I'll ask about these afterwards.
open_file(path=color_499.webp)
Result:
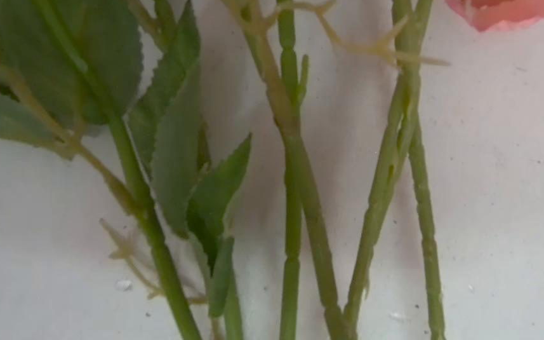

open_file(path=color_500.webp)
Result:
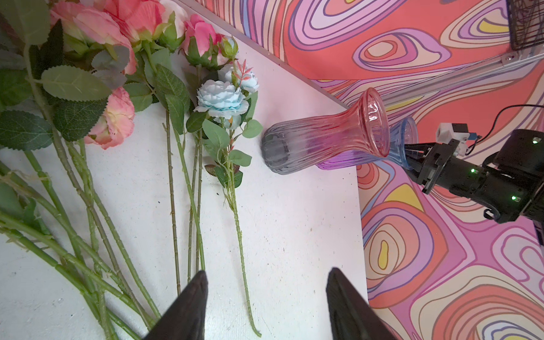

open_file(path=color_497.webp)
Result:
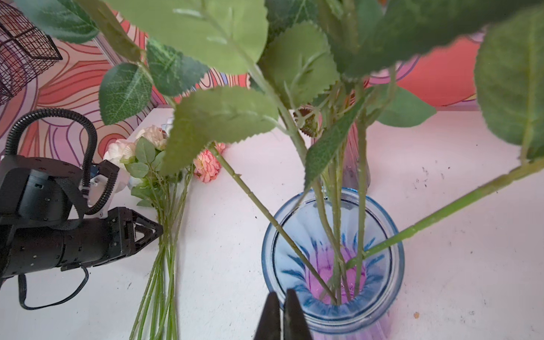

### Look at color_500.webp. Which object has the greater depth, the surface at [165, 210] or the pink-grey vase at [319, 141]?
pink-grey vase at [319, 141]

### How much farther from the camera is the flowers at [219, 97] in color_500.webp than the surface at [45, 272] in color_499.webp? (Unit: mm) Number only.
122

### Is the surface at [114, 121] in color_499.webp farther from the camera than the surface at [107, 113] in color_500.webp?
Nope.

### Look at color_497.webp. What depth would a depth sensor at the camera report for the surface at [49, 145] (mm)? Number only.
663

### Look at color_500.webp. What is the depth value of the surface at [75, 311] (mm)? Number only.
209

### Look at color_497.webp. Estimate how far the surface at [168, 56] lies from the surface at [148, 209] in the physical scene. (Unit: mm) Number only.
539

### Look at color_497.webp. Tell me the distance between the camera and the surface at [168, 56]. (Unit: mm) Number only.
104

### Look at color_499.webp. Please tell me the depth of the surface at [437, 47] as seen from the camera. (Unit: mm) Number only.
133

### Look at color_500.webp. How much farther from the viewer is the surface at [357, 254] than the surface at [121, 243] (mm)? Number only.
465

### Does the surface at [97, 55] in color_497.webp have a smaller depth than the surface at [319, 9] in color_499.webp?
Nope.

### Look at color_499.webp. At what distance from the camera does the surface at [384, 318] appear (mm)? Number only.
140

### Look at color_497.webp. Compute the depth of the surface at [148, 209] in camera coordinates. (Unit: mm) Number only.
574

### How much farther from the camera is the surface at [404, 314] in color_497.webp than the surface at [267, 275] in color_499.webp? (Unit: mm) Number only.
186

